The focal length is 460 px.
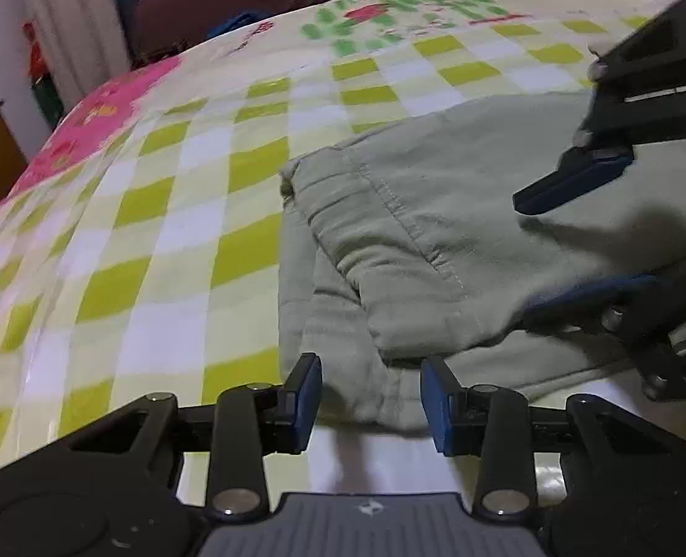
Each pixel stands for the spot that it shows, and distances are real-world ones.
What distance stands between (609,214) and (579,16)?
0.532 metres

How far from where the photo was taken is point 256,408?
0.339 feet

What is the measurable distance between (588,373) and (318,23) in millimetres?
923

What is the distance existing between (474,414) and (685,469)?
0.169ft

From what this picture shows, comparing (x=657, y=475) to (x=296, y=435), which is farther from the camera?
(x=296, y=435)

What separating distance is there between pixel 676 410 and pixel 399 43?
21.96 inches

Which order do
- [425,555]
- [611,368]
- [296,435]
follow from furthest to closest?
[611,368], [296,435], [425,555]

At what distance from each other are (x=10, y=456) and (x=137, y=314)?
130 mm

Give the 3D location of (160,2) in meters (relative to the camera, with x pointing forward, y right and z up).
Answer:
(1.755, -0.879, 1.279)

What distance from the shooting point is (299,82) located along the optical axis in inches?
20.58

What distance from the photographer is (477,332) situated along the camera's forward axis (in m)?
0.174

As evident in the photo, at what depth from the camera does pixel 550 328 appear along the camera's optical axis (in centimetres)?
16.8

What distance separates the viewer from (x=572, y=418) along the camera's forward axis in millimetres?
85

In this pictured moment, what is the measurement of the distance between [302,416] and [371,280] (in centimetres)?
9.4

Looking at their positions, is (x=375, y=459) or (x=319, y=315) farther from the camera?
(x=319, y=315)

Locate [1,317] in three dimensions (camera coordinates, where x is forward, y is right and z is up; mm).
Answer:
(331, -309, -38)

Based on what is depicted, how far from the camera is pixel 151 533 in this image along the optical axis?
0.052m

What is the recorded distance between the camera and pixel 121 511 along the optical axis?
55mm

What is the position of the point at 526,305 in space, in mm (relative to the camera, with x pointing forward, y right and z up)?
(174, 73, -11)

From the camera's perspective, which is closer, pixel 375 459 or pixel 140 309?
pixel 375 459

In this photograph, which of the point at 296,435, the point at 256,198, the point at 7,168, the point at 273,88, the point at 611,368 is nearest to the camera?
the point at 296,435

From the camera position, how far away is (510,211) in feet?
0.641

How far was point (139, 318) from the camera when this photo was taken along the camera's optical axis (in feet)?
0.873
